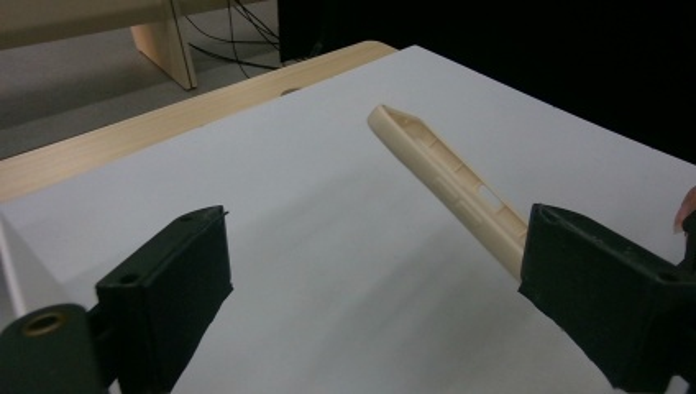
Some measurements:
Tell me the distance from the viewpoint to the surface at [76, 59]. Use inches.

72 in

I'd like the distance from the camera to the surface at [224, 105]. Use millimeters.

474 mm

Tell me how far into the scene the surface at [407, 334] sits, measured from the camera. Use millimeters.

252 mm

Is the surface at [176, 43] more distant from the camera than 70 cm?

yes

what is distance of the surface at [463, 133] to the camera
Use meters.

0.43 m

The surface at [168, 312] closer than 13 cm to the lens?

yes

